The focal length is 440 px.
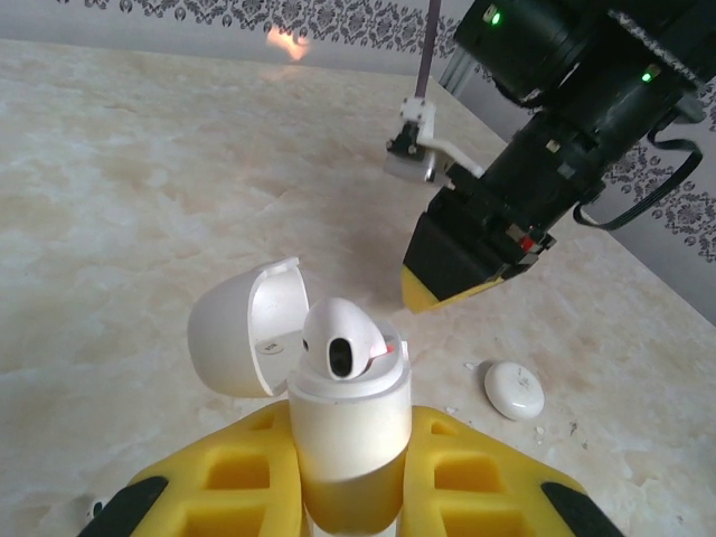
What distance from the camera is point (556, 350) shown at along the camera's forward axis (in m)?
0.427

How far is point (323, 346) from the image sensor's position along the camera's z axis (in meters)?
0.070

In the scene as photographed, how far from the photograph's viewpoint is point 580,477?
334 mm

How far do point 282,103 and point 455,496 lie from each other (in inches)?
21.78

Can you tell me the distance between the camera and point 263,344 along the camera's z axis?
9.1cm

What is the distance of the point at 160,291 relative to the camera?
30.4 cm

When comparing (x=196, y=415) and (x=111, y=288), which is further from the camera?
(x=111, y=288)

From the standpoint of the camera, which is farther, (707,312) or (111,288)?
(707,312)

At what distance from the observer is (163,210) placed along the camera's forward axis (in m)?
0.354

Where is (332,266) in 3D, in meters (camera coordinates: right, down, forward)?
(-0.015, -0.005, 0.386)

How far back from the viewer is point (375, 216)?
461mm

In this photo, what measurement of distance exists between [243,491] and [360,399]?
0.069 ft

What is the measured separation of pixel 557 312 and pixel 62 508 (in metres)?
0.451

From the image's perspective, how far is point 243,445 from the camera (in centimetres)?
7.2

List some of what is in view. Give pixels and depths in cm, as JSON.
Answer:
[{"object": "charging case", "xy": [348, 425], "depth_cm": 6.7}]

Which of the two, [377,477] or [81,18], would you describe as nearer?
[377,477]

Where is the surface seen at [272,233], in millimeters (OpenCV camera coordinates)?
(-68, -34, 385)

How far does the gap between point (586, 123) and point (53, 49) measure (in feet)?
1.626
